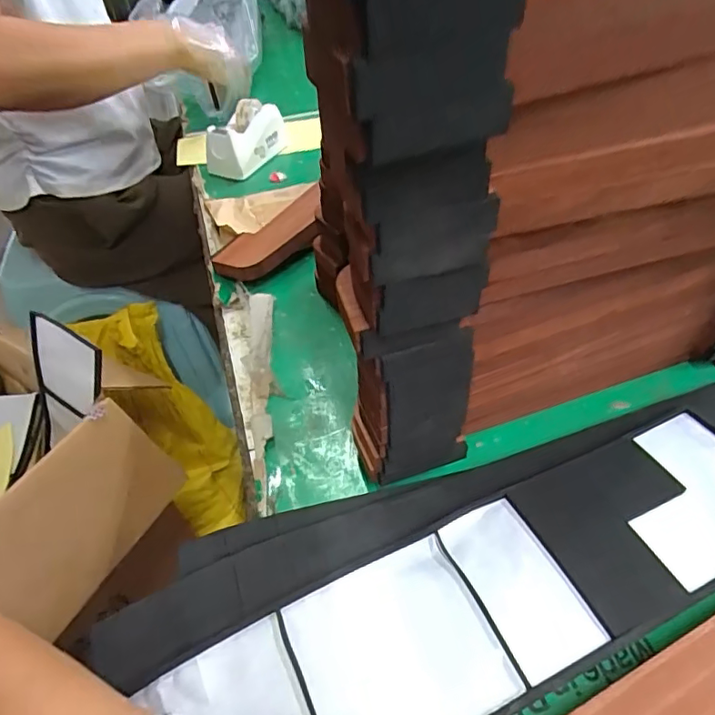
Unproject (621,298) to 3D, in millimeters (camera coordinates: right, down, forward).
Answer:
(158, -35, 320)

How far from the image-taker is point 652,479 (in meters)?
0.33

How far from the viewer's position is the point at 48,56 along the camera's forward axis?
1.724 ft

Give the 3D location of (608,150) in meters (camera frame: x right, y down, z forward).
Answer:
(0.102, -0.084, 0.219)

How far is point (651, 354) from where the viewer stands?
0.38 m

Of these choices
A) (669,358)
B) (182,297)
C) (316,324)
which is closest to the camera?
(669,358)

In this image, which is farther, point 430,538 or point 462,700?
point 430,538

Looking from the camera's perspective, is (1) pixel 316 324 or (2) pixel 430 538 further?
(1) pixel 316 324

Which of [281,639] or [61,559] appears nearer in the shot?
[281,639]

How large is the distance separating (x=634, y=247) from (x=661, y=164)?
2.00 inches

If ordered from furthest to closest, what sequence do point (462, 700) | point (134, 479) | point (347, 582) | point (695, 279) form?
1. point (134, 479)
2. point (695, 279)
3. point (347, 582)
4. point (462, 700)

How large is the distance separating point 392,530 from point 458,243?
7.19 inches

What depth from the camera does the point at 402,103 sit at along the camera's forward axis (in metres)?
0.15

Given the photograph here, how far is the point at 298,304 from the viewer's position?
0.50m

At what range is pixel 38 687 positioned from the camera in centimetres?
24.6

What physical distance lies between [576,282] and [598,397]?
145 millimetres

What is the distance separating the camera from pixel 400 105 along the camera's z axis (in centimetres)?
15.6

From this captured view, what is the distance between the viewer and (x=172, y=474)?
572 millimetres

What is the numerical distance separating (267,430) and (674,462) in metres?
0.27

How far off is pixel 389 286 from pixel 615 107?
11.0 centimetres

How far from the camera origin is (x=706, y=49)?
0.20 metres

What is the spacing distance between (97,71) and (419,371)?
512mm

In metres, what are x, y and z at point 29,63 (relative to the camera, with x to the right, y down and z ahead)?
(-0.319, -0.286, 0.521)
